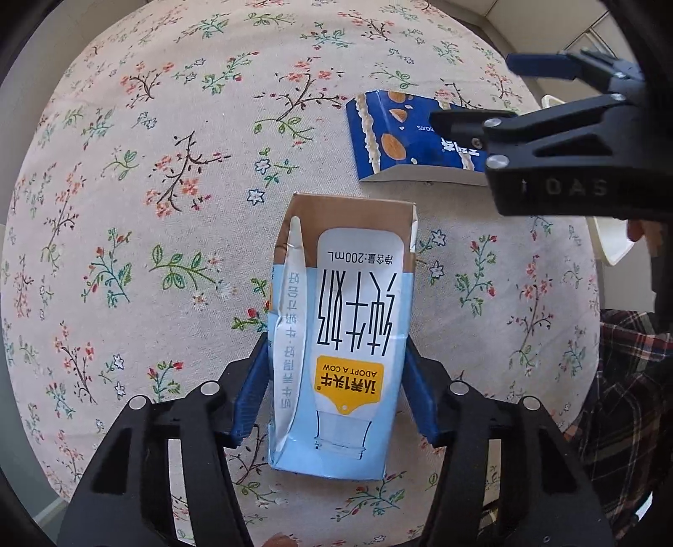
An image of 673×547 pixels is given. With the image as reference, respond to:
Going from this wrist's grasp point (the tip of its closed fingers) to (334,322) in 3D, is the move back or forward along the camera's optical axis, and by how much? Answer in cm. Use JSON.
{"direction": "back", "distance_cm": 3.3}

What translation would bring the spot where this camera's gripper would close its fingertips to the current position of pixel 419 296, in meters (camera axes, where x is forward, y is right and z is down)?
(0.003, 0.045, -0.024)

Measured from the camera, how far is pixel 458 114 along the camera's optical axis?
0.300ft

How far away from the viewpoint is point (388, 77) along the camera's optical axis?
0.147 metres

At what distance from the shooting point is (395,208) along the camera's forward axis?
0.097 m

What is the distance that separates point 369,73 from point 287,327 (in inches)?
6.96

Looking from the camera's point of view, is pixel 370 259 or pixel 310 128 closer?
pixel 370 259

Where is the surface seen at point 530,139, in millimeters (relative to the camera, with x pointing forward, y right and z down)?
(61, 66, -46)

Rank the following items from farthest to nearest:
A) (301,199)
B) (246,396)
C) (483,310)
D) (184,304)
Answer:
1. (483,310)
2. (184,304)
3. (301,199)
4. (246,396)

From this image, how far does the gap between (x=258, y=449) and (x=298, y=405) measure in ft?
0.184

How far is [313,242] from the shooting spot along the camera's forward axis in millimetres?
99

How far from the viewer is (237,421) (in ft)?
0.215

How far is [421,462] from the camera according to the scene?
124mm

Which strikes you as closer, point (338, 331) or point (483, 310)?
point (338, 331)

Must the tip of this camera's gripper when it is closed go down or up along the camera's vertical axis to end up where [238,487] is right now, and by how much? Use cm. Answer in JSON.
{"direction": "down", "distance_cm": 9.3}

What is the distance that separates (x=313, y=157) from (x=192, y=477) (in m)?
0.147

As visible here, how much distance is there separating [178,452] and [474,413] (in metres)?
0.156

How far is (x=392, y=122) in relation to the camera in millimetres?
121

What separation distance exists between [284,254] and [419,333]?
0.267 feet

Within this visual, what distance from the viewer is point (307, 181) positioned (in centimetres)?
13.1

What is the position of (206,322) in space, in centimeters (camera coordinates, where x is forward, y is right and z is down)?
(11.8, -6.5, 2.4)

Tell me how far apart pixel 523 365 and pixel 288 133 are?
21.7 centimetres

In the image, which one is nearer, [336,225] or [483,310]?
[336,225]

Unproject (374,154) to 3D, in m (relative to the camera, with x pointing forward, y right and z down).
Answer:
(0.126, 0.020, -0.064)

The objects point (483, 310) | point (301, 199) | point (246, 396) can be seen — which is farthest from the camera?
point (483, 310)

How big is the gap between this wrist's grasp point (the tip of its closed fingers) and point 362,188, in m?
0.083

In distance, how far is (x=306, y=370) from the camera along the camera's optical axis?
96 mm
